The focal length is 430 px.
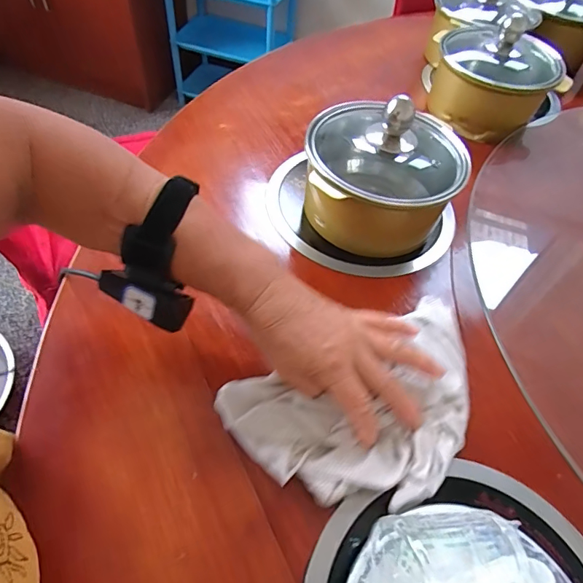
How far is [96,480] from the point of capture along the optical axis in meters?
0.31

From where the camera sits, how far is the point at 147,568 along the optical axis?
280 millimetres

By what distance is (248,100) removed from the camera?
0.61 meters

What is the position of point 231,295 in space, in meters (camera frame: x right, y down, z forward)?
(-0.043, 0.003, 0.306)

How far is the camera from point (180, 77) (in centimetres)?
197.0

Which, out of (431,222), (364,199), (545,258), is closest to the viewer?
(364,199)

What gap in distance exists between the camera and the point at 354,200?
39.4 cm

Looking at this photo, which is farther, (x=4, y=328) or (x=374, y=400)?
(x=4, y=328)

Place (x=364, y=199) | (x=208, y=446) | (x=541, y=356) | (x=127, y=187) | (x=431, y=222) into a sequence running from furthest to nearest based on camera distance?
1. (x=541, y=356)
2. (x=431, y=222)
3. (x=364, y=199)
4. (x=208, y=446)
5. (x=127, y=187)

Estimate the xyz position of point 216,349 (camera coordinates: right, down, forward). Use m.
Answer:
(-0.066, 0.051, 0.376)

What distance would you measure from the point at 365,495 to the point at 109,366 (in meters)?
0.23

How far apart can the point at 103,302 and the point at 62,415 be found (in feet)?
0.37

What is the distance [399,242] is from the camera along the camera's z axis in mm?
450

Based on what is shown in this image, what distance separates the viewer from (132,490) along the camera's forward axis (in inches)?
11.99

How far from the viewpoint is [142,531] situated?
0.29m

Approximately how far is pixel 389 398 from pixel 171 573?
19.0 centimetres

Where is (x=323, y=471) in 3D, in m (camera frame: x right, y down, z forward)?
(0.023, 0.129, 0.307)

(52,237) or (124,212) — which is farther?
(52,237)

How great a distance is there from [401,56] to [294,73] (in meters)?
0.23

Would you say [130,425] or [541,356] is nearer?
[130,425]

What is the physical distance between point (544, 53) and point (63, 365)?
0.72 m

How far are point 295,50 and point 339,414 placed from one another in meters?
0.60

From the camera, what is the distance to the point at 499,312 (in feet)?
7.54
